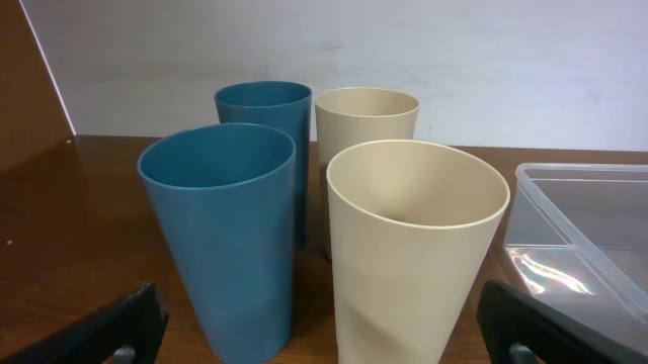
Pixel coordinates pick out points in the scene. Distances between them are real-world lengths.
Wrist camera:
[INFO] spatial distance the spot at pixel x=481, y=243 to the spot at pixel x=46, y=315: 36.2cm.
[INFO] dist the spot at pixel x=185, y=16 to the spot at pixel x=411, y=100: 44.8cm.
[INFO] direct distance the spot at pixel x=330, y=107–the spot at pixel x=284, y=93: 5.5cm.
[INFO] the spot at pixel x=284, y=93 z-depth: 32.8cm.
